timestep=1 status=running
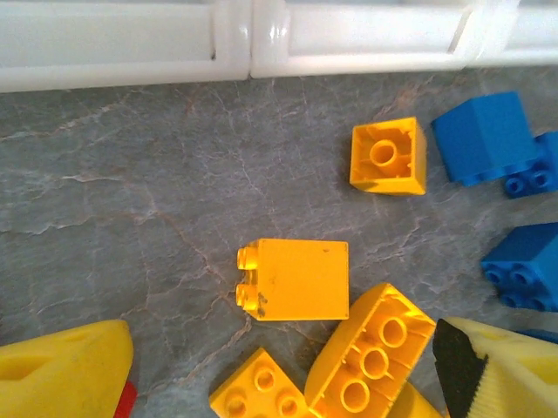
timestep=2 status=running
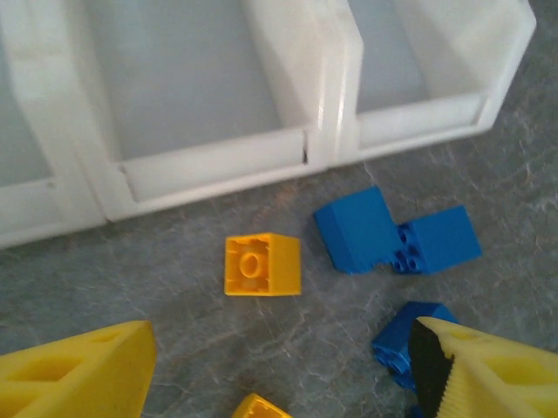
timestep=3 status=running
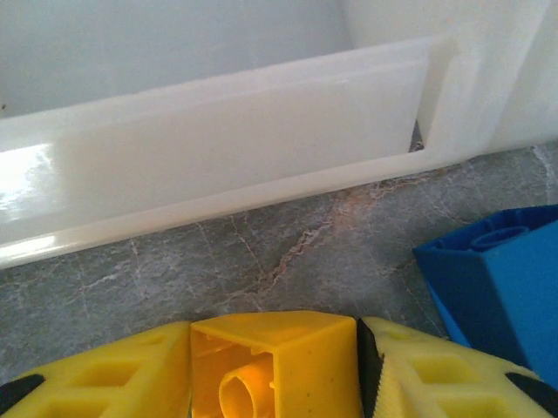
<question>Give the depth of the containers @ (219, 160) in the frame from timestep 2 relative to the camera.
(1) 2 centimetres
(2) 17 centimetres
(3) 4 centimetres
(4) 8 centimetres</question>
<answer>2</answer>
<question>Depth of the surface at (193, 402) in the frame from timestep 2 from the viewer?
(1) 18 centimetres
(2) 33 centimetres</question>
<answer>1</answer>
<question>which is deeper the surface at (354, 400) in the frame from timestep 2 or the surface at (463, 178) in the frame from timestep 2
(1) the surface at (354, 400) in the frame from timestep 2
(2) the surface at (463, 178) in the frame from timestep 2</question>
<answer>2</answer>
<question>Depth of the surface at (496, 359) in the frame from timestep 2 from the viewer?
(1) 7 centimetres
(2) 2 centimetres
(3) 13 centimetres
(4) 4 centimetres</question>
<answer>1</answer>
